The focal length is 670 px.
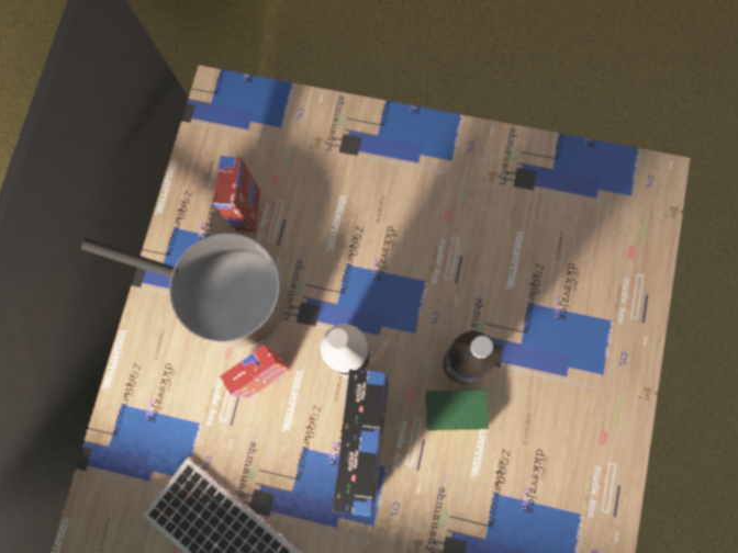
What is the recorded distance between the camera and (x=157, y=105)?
4.840ft

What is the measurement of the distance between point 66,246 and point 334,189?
51.6 cm

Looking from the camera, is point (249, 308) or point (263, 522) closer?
point (263, 522)

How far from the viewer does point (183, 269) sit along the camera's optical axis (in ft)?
4.10

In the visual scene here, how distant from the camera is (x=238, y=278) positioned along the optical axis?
1319 mm

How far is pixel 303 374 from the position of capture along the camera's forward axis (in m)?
1.28

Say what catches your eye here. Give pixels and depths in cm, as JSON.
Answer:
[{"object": "bottle", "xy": [469, 357], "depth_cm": 103.5}, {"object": "box", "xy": [236, 194], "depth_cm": 118.0}, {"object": "sponge", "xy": [457, 409], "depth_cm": 121.5}]

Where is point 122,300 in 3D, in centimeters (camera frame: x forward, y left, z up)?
(150.6, 55.5, -5.3)

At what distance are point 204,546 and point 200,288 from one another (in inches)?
18.87

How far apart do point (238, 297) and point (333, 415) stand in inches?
11.54

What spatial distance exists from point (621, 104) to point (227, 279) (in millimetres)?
1514

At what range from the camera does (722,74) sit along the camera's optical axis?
2.20 meters

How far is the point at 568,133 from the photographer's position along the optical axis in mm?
2177

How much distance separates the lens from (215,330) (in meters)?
1.30

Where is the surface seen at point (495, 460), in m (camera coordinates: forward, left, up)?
(1.230, -0.232, -0.337)

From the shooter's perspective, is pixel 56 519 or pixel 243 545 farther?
pixel 56 519

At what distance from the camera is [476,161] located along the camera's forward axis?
4.440 feet

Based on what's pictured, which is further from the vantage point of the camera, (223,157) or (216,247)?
(216,247)
